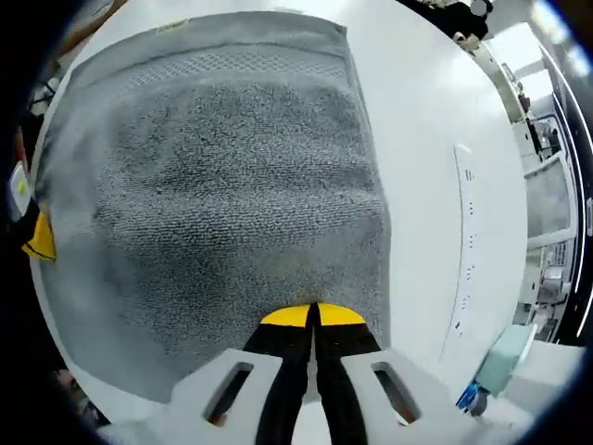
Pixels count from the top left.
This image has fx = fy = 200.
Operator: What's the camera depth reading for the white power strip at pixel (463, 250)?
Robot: The z-distance from the camera to the white power strip at pixel (463, 250) is 16.7 cm.
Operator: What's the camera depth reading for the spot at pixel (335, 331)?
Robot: The z-distance from the camera to the spot at pixel (335, 331) is 7.8 cm.
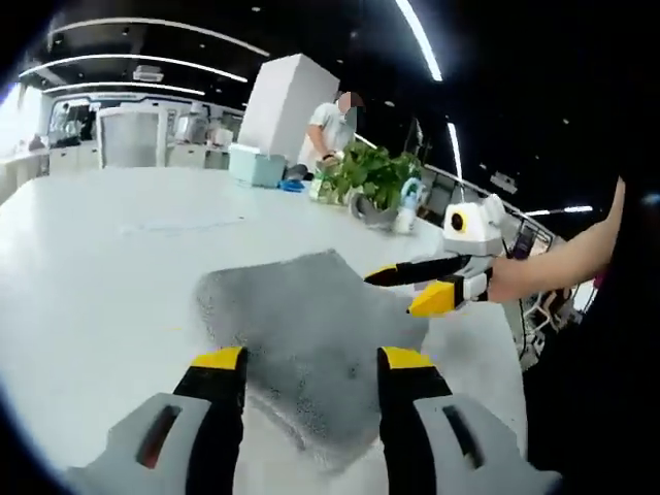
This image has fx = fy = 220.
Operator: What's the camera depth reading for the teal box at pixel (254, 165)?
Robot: The z-distance from the camera to the teal box at pixel (254, 165) is 69.9 cm.
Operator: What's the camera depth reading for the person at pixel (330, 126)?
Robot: The z-distance from the camera to the person at pixel (330, 126) is 136.0 cm.
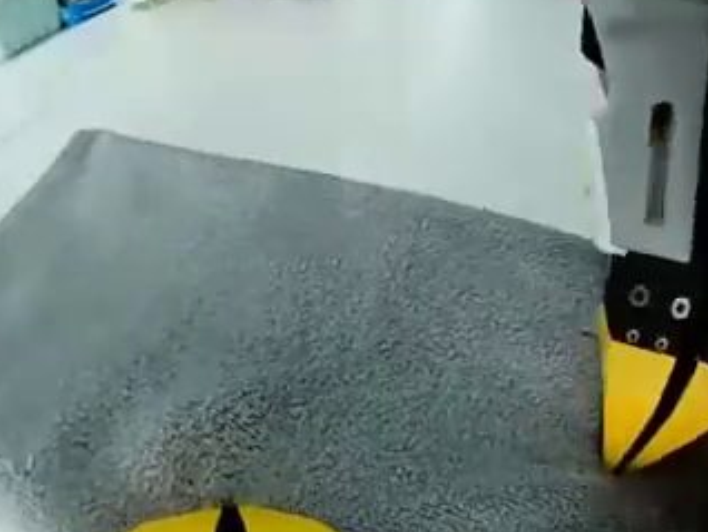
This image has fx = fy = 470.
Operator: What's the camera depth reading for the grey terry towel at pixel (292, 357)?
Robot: The z-distance from the camera to the grey terry towel at pixel (292, 357) is 15.1 cm.
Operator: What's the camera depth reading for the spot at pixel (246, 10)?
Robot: The z-distance from the camera to the spot at pixel (246, 10) is 49.9 cm.
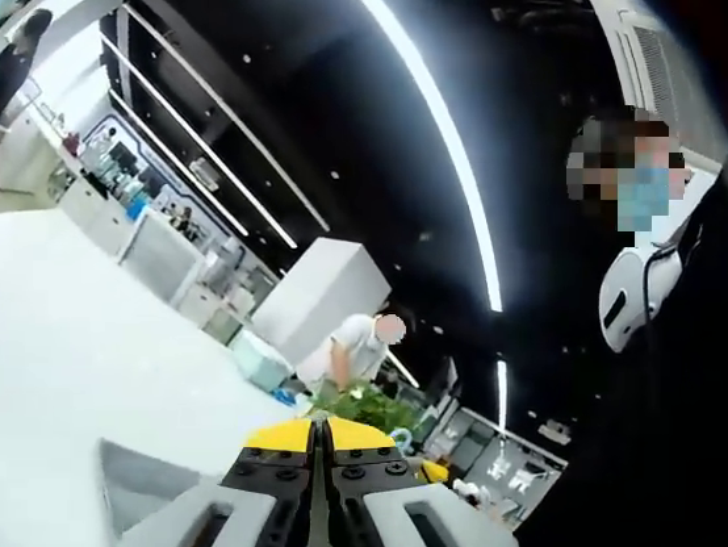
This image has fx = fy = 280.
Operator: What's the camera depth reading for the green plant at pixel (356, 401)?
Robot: The z-distance from the camera to the green plant at pixel (356, 401) is 91.6 cm.
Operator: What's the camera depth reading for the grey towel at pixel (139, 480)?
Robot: The z-distance from the camera to the grey towel at pixel (139, 480) is 14.6 cm.
